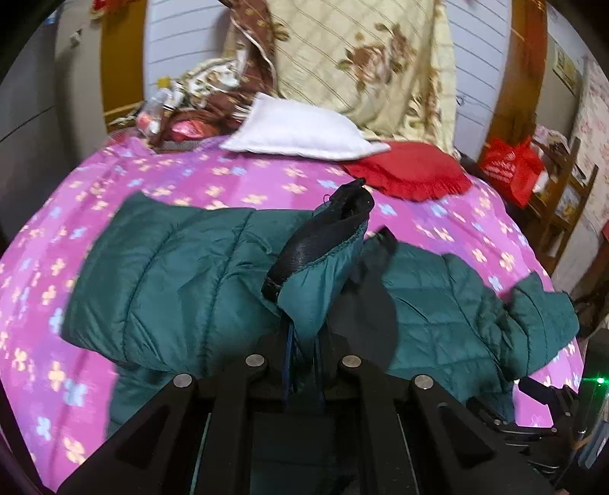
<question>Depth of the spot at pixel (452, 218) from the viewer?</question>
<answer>Approximately 45.3 cm.</answer>
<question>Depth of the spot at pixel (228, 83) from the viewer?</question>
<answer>Approximately 65.2 cm.</answer>
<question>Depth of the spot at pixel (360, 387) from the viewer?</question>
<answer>Approximately 6.3 cm.</answer>
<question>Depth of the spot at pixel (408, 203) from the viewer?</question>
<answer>Approximately 47.9 cm.</answer>
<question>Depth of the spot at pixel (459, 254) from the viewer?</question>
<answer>Approximately 37.6 cm.</answer>
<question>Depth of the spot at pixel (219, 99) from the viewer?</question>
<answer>Approximately 63.2 cm.</answer>
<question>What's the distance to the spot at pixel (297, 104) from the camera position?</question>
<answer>Depth: 64.7 cm.</answer>
